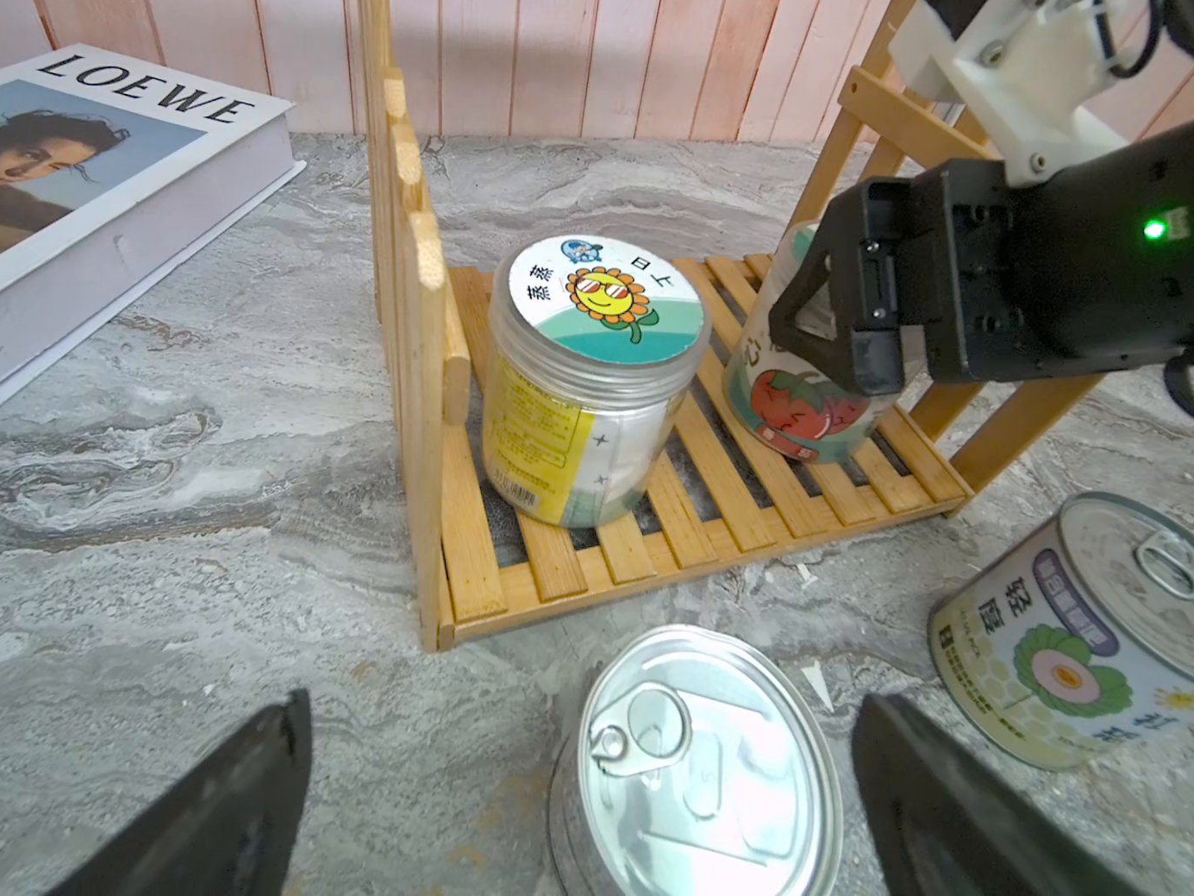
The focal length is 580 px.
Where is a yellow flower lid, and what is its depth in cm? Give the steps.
Pixel: (598, 365)
Endpoints: (492, 294), (706, 348)
Span in pixels = √((706 - 492)² + (348 - 294)²) = 221 px
Actual span ≈ 7.8 cm
Distance = focal length · actual span / span in pixels = 580 · 7.8 / 221 = 20.5 cm
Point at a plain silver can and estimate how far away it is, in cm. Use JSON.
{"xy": [702, 767], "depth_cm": 15.9}
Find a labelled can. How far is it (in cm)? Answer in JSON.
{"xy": [1103, 633], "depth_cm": 19.6}
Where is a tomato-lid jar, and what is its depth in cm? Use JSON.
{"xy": [793, 407], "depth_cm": 28.0}
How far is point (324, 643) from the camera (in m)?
0.22
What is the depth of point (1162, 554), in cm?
21.3
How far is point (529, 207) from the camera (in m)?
0.45
